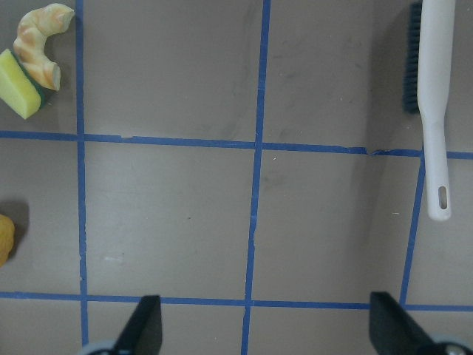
The white brush handle @ column 437, row 21 sits on which side of the fingers, left or right? Right, no doubt.
Should the arm shift up or down, in the image from its camera, to be aimed at the white brush handle @ column 437, row 21? The gripper should go up.
What is the remaining forward travel for the fingers to reach the white brush handle @ column 437, row 21? 11.0 inches ahead.
